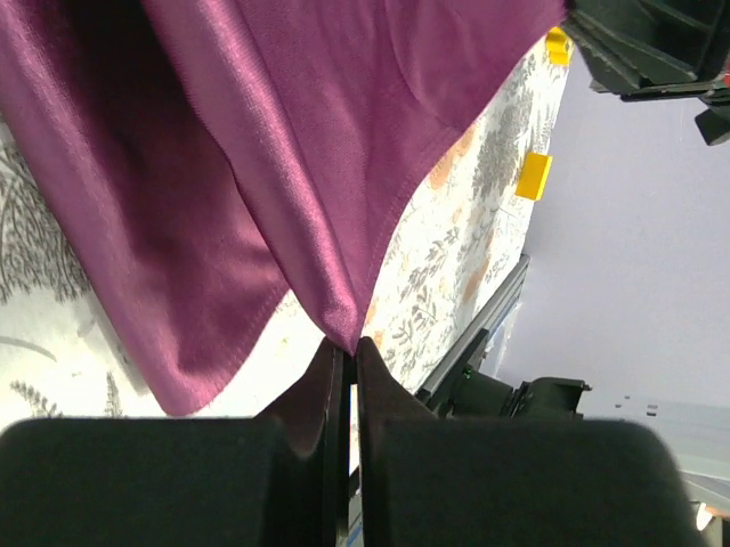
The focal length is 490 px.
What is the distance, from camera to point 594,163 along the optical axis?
2.263 ft

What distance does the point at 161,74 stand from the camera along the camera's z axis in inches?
4.94

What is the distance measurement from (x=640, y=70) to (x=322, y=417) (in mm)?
252

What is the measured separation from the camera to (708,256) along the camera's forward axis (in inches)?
26.24

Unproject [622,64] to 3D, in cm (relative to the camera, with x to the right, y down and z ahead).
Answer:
(12.9, -10.5, 24.7)

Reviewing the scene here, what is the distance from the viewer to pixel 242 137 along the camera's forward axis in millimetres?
109

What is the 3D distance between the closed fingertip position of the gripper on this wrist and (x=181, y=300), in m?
0.055

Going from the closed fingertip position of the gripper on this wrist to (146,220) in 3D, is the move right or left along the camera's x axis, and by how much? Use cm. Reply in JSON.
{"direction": "left", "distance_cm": 5.7}

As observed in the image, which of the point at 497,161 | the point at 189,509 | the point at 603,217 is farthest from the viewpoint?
the point at 603,217

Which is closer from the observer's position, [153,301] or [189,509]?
[189,509]

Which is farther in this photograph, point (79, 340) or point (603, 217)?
point (603, 217)

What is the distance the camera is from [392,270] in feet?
1.064

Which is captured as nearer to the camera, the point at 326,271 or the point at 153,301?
the point at 326,271

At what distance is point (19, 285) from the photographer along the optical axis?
11.9cm

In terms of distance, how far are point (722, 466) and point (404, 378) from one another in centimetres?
28.4

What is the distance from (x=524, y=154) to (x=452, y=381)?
26.2cm

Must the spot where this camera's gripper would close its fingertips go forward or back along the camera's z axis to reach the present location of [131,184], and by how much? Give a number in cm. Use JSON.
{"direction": "back", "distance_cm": 2.0}

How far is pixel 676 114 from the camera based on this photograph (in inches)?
24.26

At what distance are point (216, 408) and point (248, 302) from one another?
58 mm

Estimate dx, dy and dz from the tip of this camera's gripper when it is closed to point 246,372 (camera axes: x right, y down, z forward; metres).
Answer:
(-0.048, 0.023, 0.067)

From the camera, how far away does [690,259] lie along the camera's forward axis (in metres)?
0.680

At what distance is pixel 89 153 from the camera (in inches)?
4.57

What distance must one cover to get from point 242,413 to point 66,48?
0.163 metres

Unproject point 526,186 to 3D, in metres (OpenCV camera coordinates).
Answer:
(0.182, -0.098, 0.555)

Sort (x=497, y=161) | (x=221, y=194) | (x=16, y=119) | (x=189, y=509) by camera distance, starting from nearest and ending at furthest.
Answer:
(x=189, y=509) < (x=16, y=119) < (x=221, y=194) < (x=497, y=161)

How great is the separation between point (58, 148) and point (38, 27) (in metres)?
0.025

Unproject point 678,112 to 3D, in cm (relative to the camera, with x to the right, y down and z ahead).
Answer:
(39.1, -20.2, 61.4)
